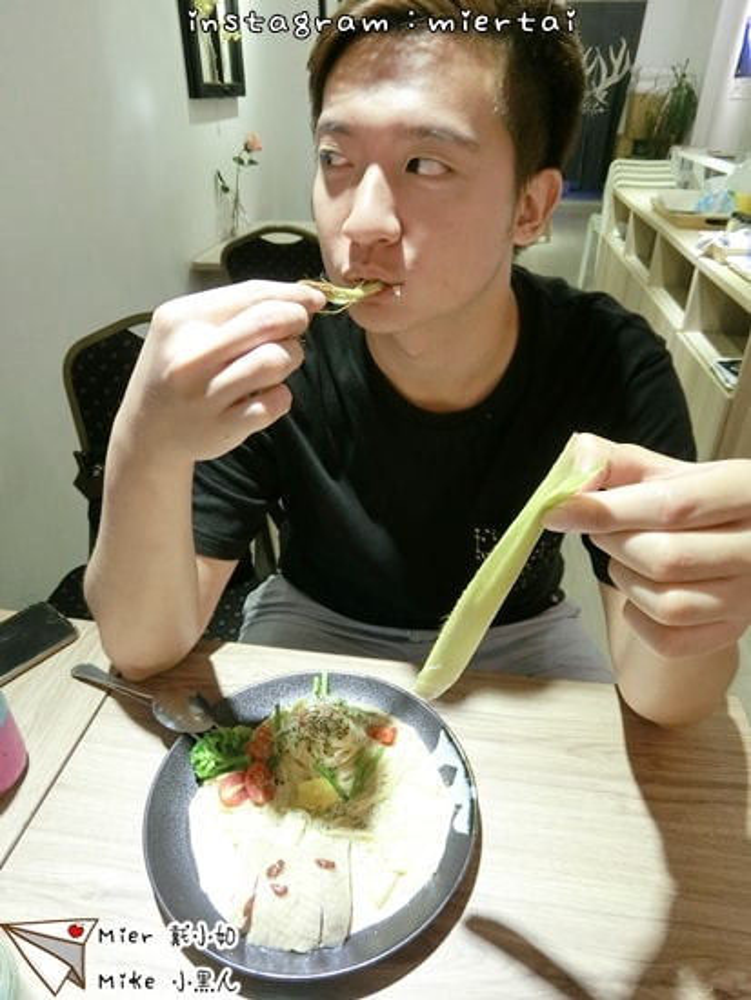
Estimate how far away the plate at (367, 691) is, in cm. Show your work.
Edge pixels: (142, 828), (480, 828)
Actual size ≈ 27.0 cm
Size in pixels = 480 - 142 = 338 px
Focal length ≈ 610 px
Depth = focal length · actual size / size in pixels = 610 · 27.0 / 338 = 48.7 cm
